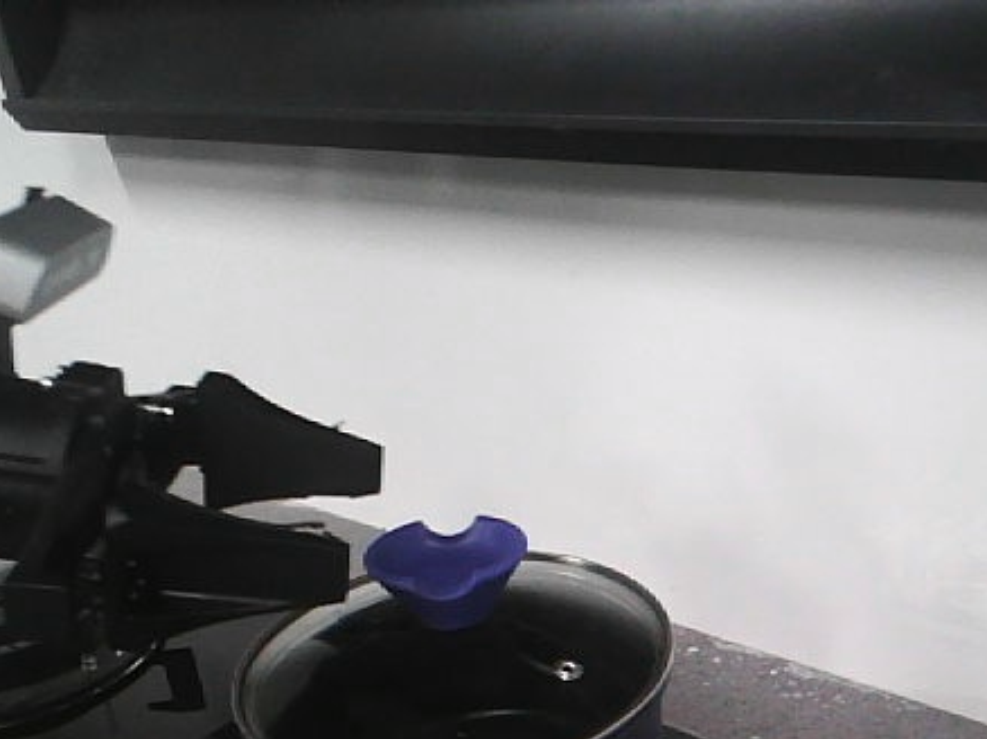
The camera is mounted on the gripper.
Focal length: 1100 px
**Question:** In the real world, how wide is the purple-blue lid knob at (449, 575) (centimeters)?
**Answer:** About 4.9 cm

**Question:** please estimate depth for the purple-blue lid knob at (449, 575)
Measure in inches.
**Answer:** About 16.0 in

